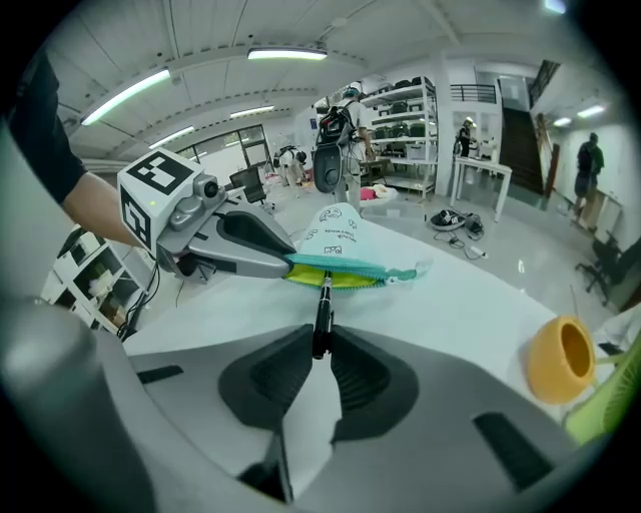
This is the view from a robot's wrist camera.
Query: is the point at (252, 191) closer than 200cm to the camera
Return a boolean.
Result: false
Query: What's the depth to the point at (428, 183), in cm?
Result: approximately 233.0cm
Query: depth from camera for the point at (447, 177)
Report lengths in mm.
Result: approximately 2135mm
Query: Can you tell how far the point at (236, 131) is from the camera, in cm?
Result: approximately 432.0cm
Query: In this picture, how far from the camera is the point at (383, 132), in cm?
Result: approximately 237.8cm
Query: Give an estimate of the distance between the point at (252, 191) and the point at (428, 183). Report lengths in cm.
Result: approximately 318.4cm
